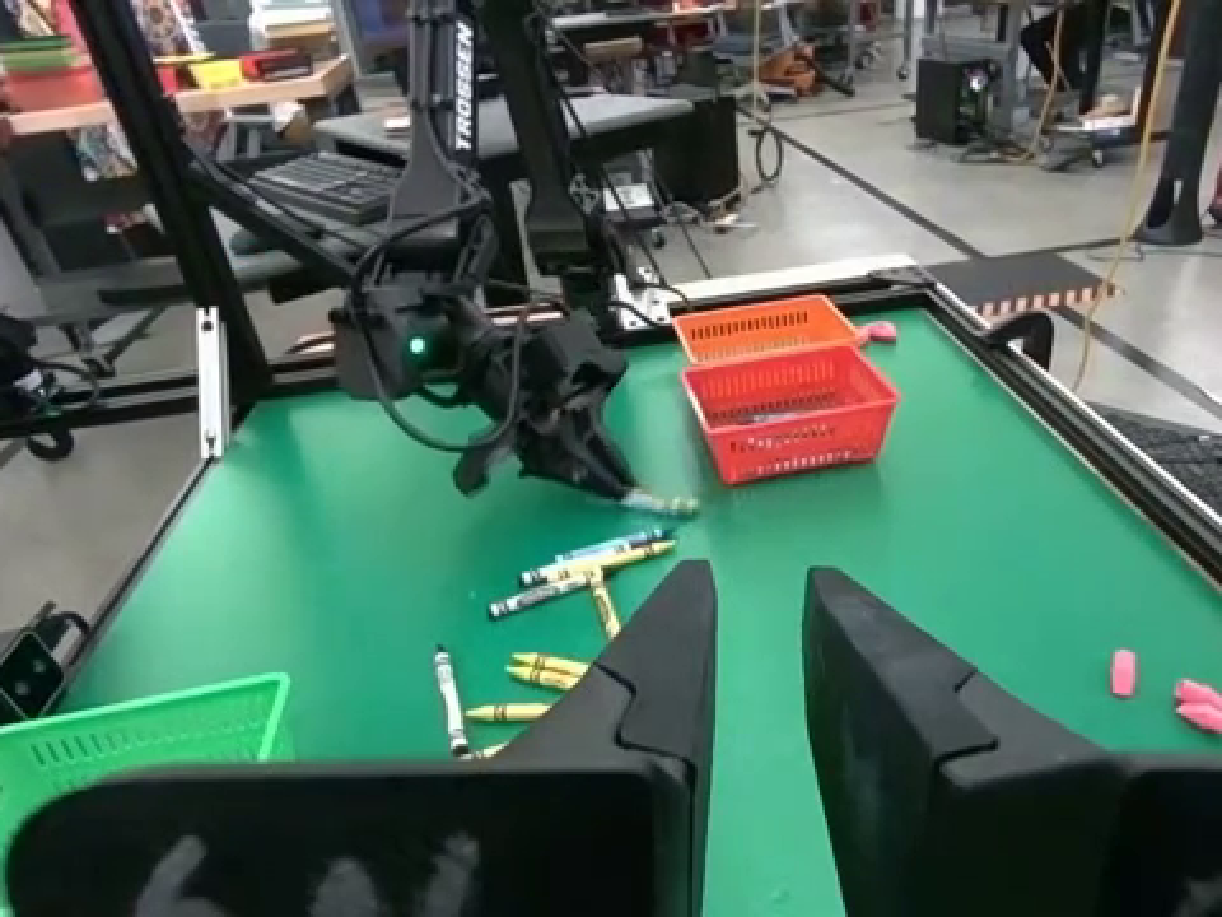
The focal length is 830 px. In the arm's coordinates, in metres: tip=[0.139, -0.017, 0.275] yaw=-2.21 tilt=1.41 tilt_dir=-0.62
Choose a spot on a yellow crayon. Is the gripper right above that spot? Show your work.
Yellow crayon: at (500, 711)
Going straight down, the gripper lands: below the image
Gap right in the image ≈ -0.143 m
Gap up in the image ≈ 0.239 m
Image right, in the arm's axes = (cos(yaw), sin(yaw)) = (cos(-2.21), sin(-2.21)) = (-0.597, -0.803)
Image up, in the arm's axes = (-sin(yaw), cos(yaw)) = (0.803, -0.597)
Move = gap right × image right + gap up × image up = -0.143 × (-0.597, -0.803) + 0.239 × (0.803, -0.597) = (0.277, -0.028) m
Target = tip + move = (0.139, -0.017) + (0.277, -0.028) = (0.416, -0.045) m
Length of the move = √(0.277² + (-0.028)²) = 0.278 m
Lined up (within 0.02 m)? 0.278 ≥ 0.02, so no
